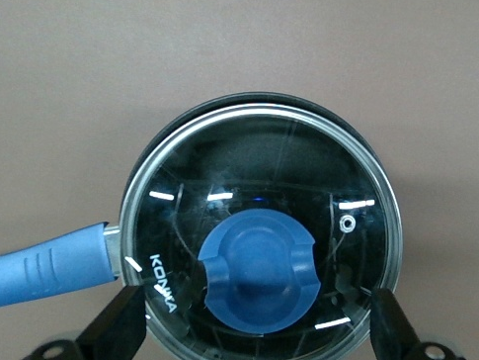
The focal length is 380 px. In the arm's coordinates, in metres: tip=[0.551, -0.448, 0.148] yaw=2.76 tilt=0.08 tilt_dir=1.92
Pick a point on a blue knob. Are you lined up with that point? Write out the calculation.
Blue knob: at (257, 256)
Where the gripper would land: (260, 265)
Gap right in the picture ≈ -0.001 m
Gap up in the picture ≈ 0.004 m
Picture right, in the arm's axes = (cos(yaw), sin(yaw)) = (cos(2.76), sin(2.76)) = (-0.928, 0.372)
Picture up, in the arm's axes = (-sin(yaw), cos(yaw)) = (-0.372, -0.928)
Move = gap right × picture right + gap up × picture up = -0.001 × (-0.928, 0.372) + 0.004 × (-0.372, -0.928) = (-0.001, -0.004) m
New position = tip + move = (0.551, -0.448) + (-0.001, -0.004) = (0.550, -0.452) m
Distance to move = √((-0.001)² + (-0.004)²) = 0.004 m
Lined up (within 0.02 m)? 0.004 < 0.02, so yes
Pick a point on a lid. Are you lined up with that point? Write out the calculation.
Lid: at (262, 226)
Where the gripper would land: (260, 265)
Gap right in the picture ≈ 0.002 m
Gap up in the picture ≈ 0.019 m
Picture right, in the arm's axes = (cos(yaw), sin(yaw)) = (cos(2.76), sin(2.76)) = (-0.928, 0.372)
Picture up, in the arm's axes = (-sin(yaw), cos(yaw)) = (-0.372, -0.928)
Move = gap right × picture right + gap up × picture up = 0.002 × (-0.928, 0.372) + 0.019 × (-0.372, -0.928) = (-0.009, -0.017) m
New position = tip + move = (0.551, -0.448) + (-0.009, -0.017) = (0.542, -0.465) m
Distance to move = √((-0.009)² + (-0.017)²) = 0.019 m
Lined up (within 0.02 m)? 0.019 < 0.02, so yes
